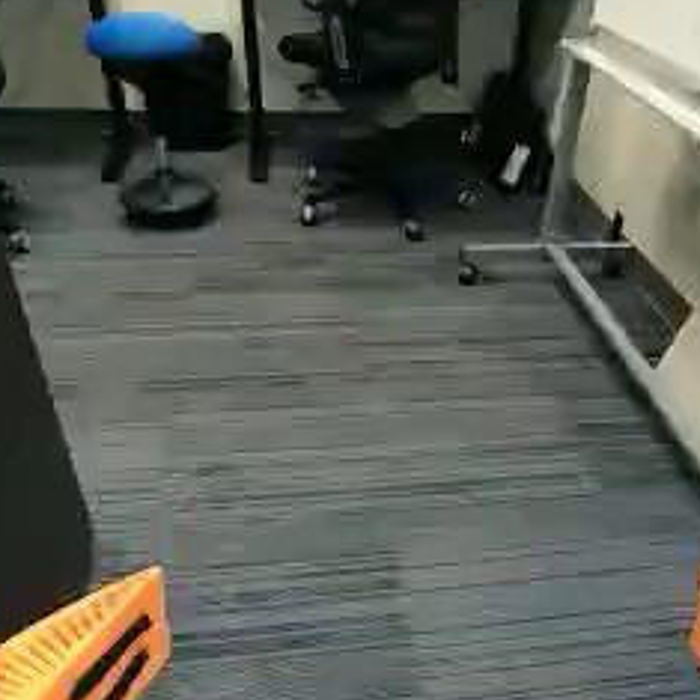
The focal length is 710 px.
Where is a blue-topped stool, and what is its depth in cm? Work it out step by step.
Location: (165, 58)
Opposite edges: (157, 16), (157, 227)
Apparent span = 227 - 16 = 211 px
True span ≈ 61.7 cm
Depth = focal length × true span / apparent span = 710 × 61.7 / 211 = 207.6 cm
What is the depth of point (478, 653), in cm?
116.2
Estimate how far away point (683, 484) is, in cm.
150.0
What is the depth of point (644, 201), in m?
2.139
